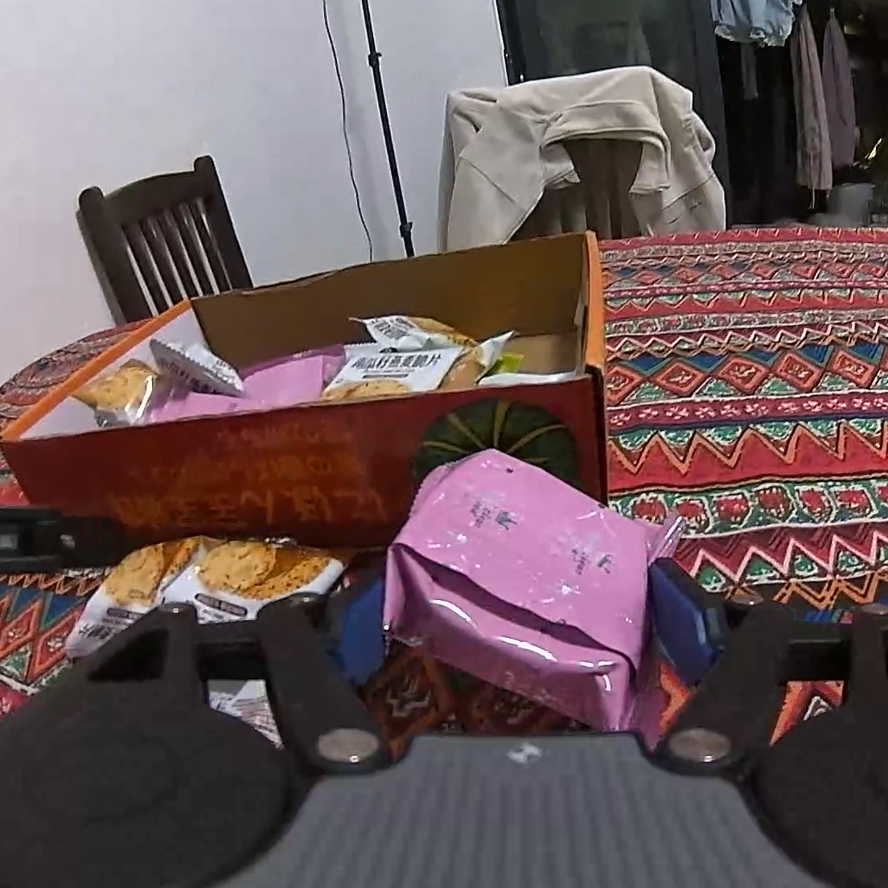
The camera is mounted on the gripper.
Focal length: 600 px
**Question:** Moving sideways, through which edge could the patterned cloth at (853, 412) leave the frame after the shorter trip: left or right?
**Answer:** Right

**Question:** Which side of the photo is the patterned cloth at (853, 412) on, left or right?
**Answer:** Right

